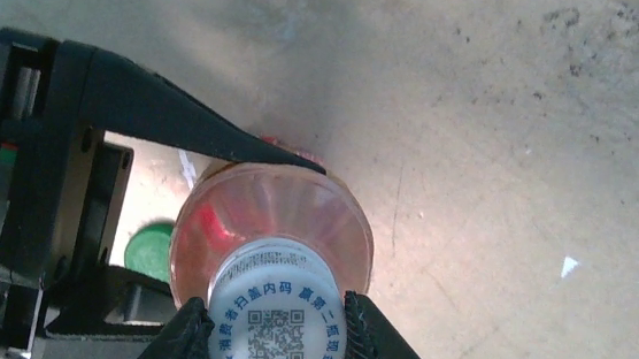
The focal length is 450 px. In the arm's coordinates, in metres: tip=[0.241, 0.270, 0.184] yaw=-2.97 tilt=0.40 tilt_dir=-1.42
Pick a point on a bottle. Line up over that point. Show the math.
Bottle: at (306, 256)
Where the gripper would land: (278, 320)
Offset right in the image ~ 0.006 m
Offset up in the image ~ 0.014 m
Image right, in the arm's axes = (cos(yaw), sin(yaw)) = (cos(-2.97), sin(-2.97)) = (-0.985, -0.171)
Image up, in the arm's axes = (-sin(yaw), cos(yaw)) = (0.171, -0.985)
Move = offset right * image right + offset up * image up = 0.006 * (-0.985, -0.171) + 0.014 * (0.171, -0.985) = (-0.004, -0.015) m
New position = tip + move = (0.241, 0.270) + (-0.004, -0.015) = (0.237, 0.255) m
Distance to move = sqrt((-0.004)**2 + (-0.015)**2) = 0.016 m
Lined up before moving (within 0.02 m)? 0.016 < 0.02, so yes
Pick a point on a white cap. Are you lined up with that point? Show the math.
White cap: at (277, 313)
Where the gripper would land: (278, 320)
Offset right in the image ~ 0.000 m
Offset up in the image ~ 0.004 m
Image right, in the arm's axes = (cos(yaw), sin(yaw)) = (cos(-2.97), sin(-2.97)) = (-0.985, -0.171)
Image up, in the arm's axes = (-sin(yaw), cos(yaw)) = (0.171, -0.985)
Move = offset right * image right + offset up * image up = 0.000 * (-0.985, -0.171) + 0.004 * (0.171, -0.985) = (0.001, -0.004) m
New position = tip + move = (0.241, 0.270) + (0.001, -0.004) = (0.242, 0.266) m
Distance to move = sqrt(0.001**2 + (-0.004)**2) = 0.004 m
Lined up (within 0.02 m)? 0.004 < 0.02, so yes
